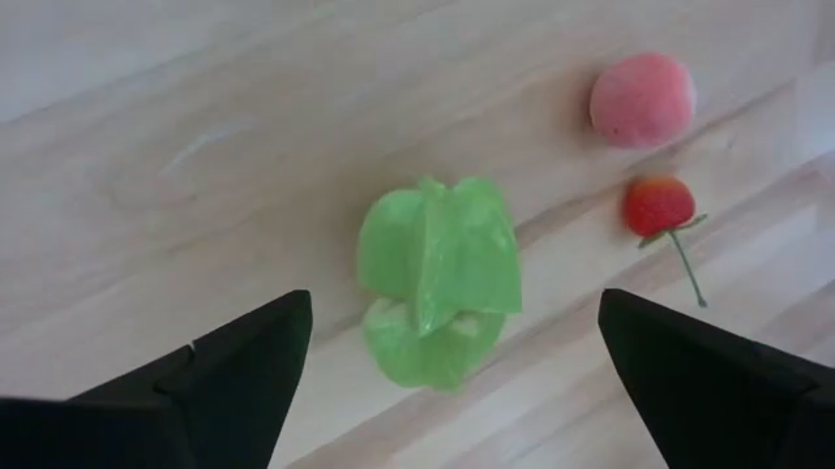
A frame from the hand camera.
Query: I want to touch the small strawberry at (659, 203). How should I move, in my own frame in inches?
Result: right 3.3, up 0.4, forward 2.6
